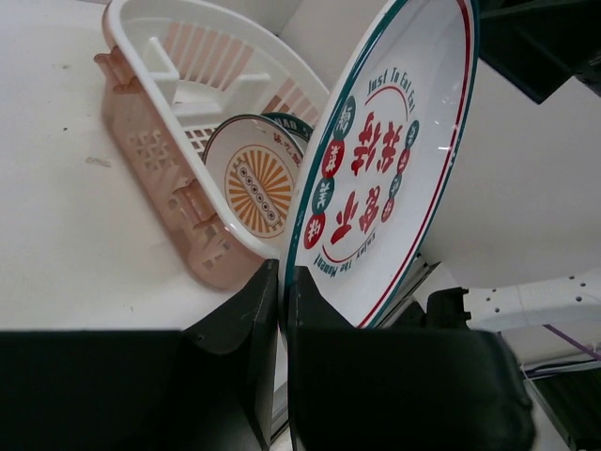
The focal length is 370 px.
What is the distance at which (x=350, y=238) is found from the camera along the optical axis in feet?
0.68

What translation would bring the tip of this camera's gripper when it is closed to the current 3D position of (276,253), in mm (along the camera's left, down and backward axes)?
(19, 8, -231)

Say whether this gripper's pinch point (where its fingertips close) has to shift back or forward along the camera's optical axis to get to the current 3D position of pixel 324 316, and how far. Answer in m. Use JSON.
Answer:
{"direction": "back", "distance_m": 0.059}

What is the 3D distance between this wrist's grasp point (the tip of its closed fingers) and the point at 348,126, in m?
0.07

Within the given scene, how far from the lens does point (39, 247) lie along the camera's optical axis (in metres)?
0.40

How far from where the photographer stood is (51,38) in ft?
1.76

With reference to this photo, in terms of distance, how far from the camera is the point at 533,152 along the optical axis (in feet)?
2.34

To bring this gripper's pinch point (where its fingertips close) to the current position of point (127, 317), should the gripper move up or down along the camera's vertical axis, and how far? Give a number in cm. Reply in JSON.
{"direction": "down", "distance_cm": 8.5}

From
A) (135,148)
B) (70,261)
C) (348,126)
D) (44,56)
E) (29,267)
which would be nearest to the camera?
(348,126)

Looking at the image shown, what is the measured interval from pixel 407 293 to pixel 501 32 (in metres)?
0.62

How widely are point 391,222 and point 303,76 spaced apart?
1.463 feet

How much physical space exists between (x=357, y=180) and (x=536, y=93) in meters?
0.16

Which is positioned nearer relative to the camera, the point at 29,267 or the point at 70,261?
the point at 29,267

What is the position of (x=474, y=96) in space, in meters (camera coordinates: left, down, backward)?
(-0.356, -0.270, -0.747)

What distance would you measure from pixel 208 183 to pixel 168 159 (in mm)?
79

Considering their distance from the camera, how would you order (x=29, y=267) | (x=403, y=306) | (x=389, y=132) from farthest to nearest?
(x=403, y=306) > (x=29, y=267) > (x=389, y=132)

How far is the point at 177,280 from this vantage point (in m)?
0.48

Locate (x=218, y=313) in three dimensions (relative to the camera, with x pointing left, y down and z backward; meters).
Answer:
(0.020, 0.021, -0.091)

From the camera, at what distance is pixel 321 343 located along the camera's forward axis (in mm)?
33

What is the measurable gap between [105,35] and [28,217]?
21.9 centimetres

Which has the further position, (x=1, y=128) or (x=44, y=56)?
(x=44, y=56)

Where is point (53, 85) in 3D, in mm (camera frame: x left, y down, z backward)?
(341, -198, -502)

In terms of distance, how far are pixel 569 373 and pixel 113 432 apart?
1.02m

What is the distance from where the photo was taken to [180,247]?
484mm

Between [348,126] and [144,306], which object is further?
[144,306]

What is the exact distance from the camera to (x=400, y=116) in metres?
0.20

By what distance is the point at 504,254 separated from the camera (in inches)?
31.56
